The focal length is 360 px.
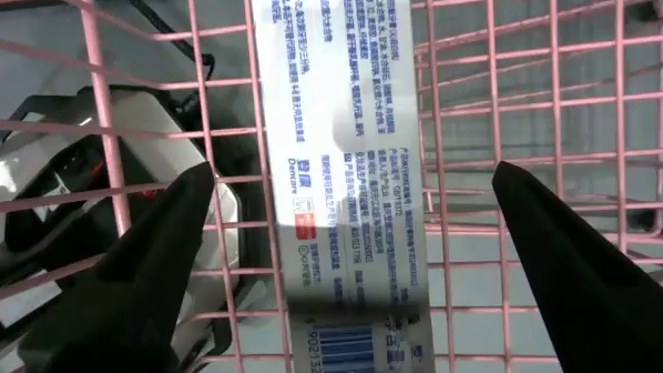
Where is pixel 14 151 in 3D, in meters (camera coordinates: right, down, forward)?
(-0.601, -0.066, 0.667)

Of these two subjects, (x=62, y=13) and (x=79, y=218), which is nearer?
(x=79, y=218)

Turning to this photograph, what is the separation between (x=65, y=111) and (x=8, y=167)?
0.547 feet

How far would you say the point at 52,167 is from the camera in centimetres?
67.9

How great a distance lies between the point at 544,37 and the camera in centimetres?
68.8

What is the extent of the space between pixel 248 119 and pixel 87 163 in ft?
1.063

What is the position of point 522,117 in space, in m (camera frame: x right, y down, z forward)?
(0.365, -0.133, 0.716)

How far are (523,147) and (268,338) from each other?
0.670 meters

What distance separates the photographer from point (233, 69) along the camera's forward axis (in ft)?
2.622

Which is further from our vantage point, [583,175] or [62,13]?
[62,13]

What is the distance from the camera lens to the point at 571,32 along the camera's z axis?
2.216 ft

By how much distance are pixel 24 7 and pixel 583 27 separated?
1.232 metres

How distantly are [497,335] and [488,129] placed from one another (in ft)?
1.376

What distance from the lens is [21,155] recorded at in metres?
0.668

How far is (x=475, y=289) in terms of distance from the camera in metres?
0.739

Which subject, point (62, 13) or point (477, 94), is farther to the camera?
point (62, 13)

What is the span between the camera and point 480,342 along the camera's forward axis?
0.753 m

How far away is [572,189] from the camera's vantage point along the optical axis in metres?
0.710

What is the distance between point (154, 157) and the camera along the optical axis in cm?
63.0

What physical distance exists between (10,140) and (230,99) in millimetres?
423

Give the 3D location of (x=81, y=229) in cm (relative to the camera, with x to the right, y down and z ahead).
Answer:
(-47.2, 8.0, 66.6)
